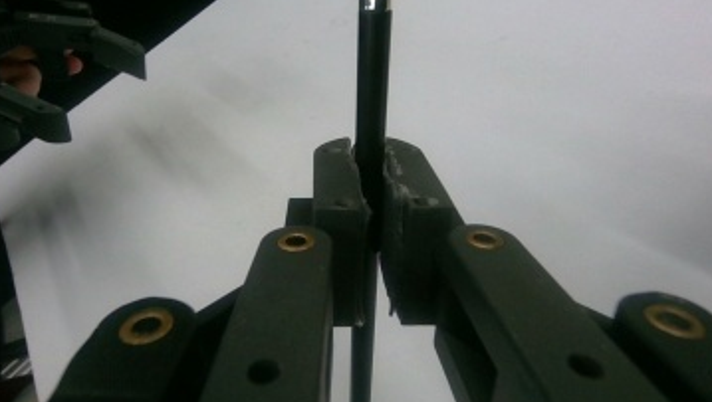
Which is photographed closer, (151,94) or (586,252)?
(586,252)

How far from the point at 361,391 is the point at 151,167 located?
29.2 cm

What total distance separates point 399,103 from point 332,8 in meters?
0.17

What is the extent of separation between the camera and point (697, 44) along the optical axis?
237mm

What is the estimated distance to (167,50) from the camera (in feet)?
1.60

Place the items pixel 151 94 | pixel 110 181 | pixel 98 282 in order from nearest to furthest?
1. pixel 98 282
2. pixel 110 181
3. pixel 151 94

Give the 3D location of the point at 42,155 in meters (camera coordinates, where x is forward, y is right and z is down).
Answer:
(0.435, -0.332, -0.048)

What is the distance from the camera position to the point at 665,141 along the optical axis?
0.684ft

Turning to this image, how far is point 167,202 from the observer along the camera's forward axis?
0.31 meters

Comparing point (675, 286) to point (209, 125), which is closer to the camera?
point (675, 286)

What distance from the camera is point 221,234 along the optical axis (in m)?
0.27

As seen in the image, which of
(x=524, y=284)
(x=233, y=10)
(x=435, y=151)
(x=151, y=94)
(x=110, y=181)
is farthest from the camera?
(x=233, y=10)

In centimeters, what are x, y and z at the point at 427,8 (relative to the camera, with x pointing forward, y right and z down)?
(35.2, 5.8, -15.8)

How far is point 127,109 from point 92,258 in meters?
0.19

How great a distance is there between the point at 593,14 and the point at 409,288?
0.28 meters

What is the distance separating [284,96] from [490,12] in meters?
0.17

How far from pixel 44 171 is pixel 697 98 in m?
0.52

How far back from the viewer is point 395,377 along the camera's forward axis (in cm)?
18.5

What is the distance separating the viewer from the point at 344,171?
9.6 cm

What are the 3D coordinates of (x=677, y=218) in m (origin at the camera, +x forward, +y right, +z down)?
(0.186, 0.133, 0.007)

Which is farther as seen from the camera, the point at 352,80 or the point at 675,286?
the point at 352,80

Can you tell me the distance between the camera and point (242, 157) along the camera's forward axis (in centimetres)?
31.6

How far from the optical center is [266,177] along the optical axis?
292 mm
